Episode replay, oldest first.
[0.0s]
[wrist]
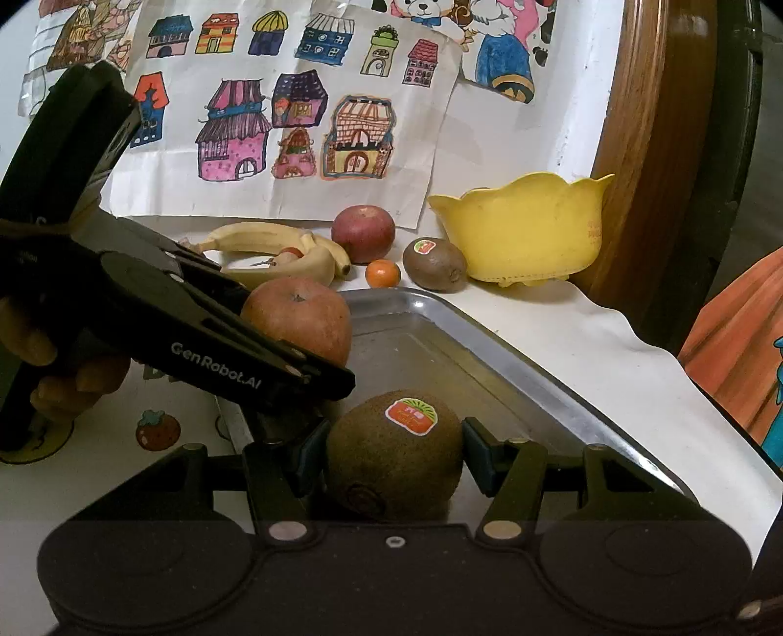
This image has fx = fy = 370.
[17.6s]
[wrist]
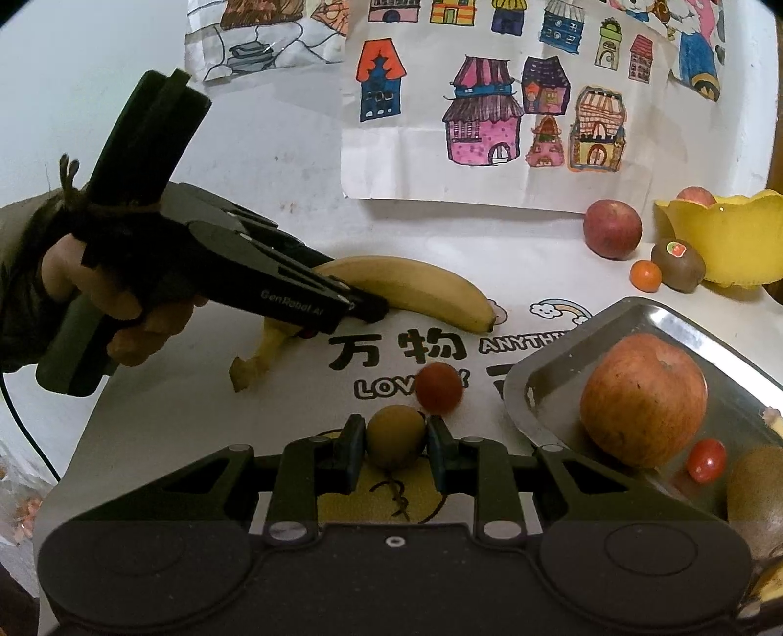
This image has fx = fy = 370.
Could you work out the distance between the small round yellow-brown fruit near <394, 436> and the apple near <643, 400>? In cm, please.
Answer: About 10.7 centimetres
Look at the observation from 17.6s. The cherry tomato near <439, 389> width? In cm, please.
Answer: About 2.5 centimetres
